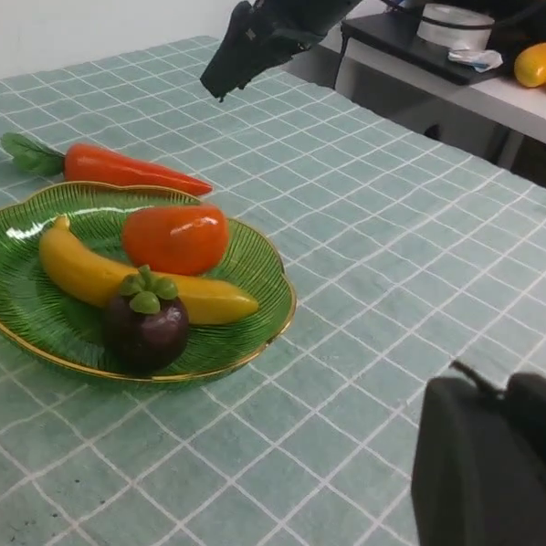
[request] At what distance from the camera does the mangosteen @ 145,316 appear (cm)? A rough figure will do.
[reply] 54 centimeters
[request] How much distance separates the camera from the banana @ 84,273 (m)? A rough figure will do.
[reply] 0.61 meters
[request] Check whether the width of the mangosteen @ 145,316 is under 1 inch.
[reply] nope
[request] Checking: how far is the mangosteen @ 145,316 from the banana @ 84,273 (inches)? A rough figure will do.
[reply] 3 inches
